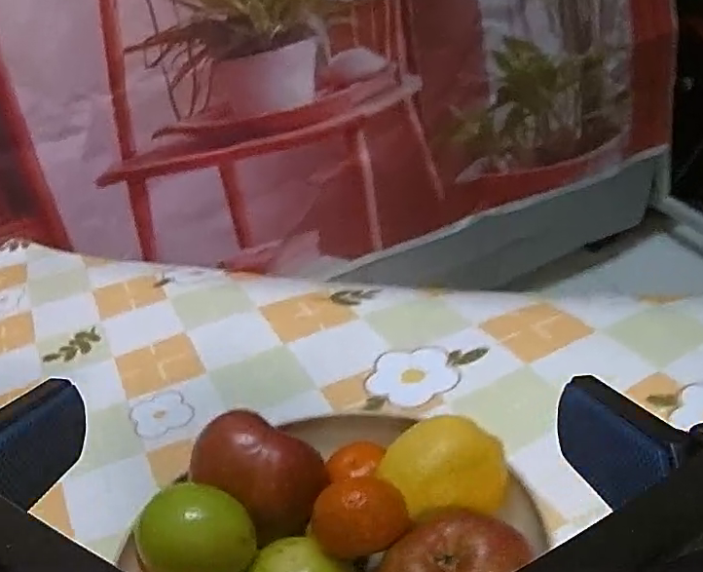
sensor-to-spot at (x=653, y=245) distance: 51.8 inches.
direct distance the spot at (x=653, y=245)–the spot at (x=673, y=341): 39.0 inches.
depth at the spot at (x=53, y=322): 21.4 inches.
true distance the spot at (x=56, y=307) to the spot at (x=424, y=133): 24.8 inches.
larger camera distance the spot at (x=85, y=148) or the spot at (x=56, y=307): The spot at (x=85, y=148).
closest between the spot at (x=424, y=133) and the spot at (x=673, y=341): The spot at (x=673, y=341).
